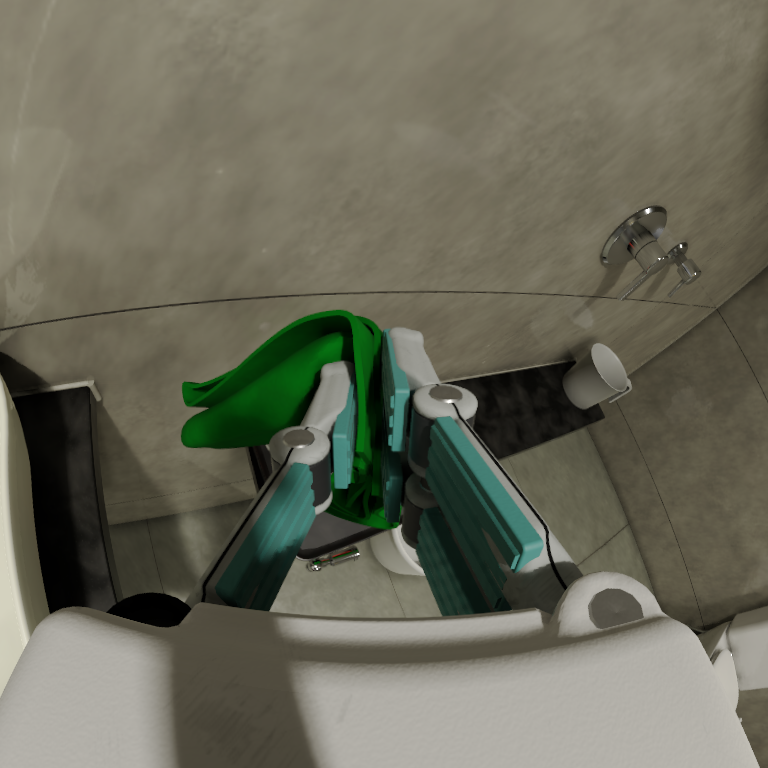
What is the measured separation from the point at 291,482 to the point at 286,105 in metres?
0.23

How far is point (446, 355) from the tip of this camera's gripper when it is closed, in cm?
52.6

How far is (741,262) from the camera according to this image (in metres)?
0.79

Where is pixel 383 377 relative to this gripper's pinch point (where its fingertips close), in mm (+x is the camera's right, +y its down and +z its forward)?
(4, -10, 0)

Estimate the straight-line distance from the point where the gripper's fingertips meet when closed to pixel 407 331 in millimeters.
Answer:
28

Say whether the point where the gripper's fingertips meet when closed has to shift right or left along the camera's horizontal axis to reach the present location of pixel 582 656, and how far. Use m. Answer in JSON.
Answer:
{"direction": "right", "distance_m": 0.025}

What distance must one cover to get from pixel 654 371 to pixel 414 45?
1716 millimetres

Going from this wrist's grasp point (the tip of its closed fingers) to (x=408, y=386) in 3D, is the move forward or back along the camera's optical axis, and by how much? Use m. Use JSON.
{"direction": "back", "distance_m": 0.035}

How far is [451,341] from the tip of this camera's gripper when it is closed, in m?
0.49

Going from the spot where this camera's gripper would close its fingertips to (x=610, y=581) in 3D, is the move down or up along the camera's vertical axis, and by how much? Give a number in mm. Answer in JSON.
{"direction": "down", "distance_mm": 18}

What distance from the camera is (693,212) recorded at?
469 mm

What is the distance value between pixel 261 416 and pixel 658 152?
49.0 centimetres

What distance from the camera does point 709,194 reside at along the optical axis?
43.1cm

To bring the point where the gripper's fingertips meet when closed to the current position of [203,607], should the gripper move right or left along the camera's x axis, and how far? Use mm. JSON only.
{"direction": "left", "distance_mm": 17}

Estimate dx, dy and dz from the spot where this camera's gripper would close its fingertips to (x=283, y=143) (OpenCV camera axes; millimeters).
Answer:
(-62, -167, 95)

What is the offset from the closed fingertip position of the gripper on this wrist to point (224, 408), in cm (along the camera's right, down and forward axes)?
(-7.6, 0.5, 5.9)

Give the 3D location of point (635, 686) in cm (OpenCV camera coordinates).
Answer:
(2.5, 3.0, 2.6)

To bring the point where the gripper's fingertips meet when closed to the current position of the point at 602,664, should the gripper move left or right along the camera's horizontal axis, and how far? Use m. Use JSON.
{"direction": "right", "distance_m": 0.027}

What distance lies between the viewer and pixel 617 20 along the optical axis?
0.572ft

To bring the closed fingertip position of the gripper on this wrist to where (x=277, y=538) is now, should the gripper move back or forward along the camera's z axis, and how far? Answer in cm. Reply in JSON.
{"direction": "back", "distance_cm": 6.0}
